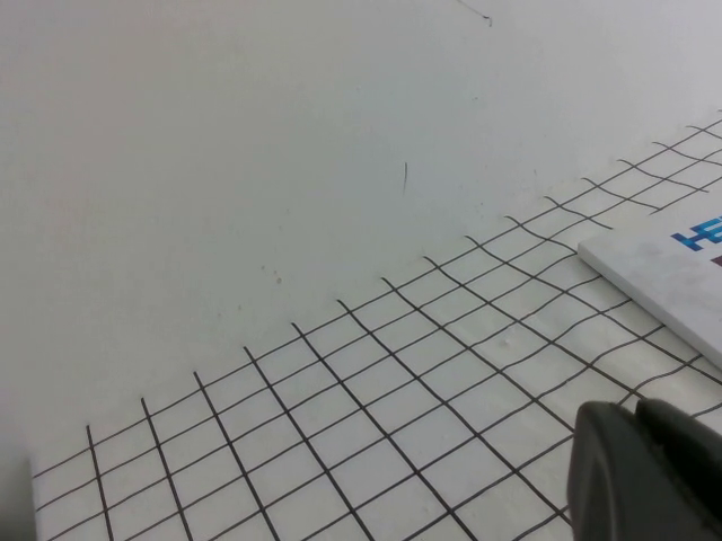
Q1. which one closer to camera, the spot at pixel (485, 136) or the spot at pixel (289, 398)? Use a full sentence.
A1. Between the spot at pixel (485, 136) and the spot at pixel (289, 398), the lens is nearest to the spot at pixel (289, 398).

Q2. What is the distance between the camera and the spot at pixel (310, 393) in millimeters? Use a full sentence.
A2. From the viewpoint of this photo, the spot at pixel (310, 393) is 563 mm away.

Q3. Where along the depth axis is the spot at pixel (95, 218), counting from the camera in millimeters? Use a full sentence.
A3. From where the picture was taken, the spot at pixel (95, 218) is about 528 mm away.

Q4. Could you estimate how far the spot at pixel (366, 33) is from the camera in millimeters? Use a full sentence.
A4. The spot at pixel (366, 33) is at a depth of 567 mm.

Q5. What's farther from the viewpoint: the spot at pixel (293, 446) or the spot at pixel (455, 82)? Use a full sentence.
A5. Comparing the spot at pixel (293, 446) with the spot at pixel (455, 82), the object at greater depth is the spot at pixel (455, 82).

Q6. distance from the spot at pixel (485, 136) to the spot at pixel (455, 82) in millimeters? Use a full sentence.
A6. A string stretched from the spot at pixel (485, 136) to the spot at pixel (455, 82) would measure 70 mm.

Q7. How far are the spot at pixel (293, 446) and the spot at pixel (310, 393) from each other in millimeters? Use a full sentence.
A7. The spot at pixel (293, 446) and the spot at pixel (310, 393) sit about 58 mm from each other.

